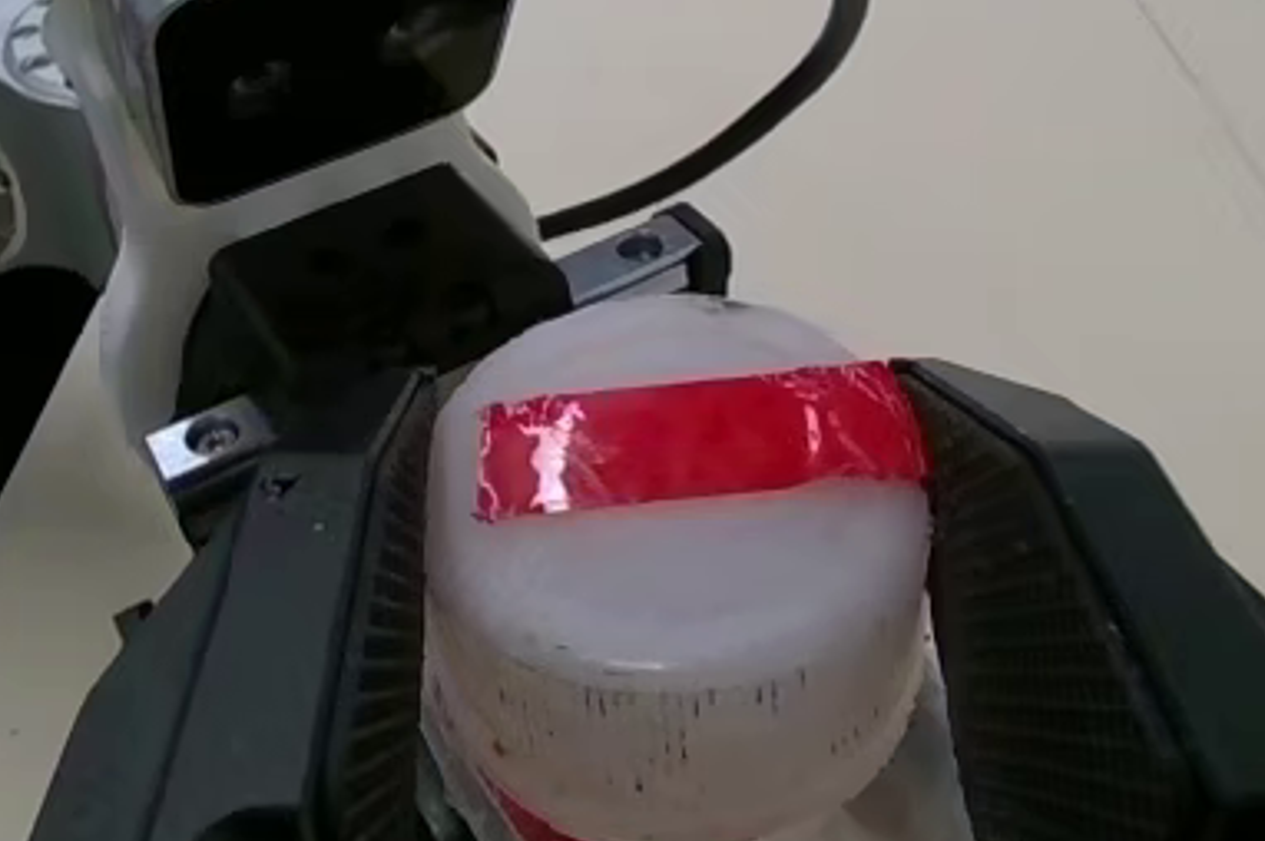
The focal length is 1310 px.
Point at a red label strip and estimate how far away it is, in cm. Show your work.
Location: (832, 422)
Endpoints: (483, 460), (911, 420)
Apparent size = √((911 − 483)² + (460 − 420)²) = 430 px
True size ≈ 3.1 cm
Distance from the camera = focal length × true size ÷ apparent size = 1310 × 3.1 ÷ 430 = 9.4 cm
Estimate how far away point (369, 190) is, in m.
0.176
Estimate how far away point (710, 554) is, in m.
0.088
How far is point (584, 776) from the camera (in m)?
0.093
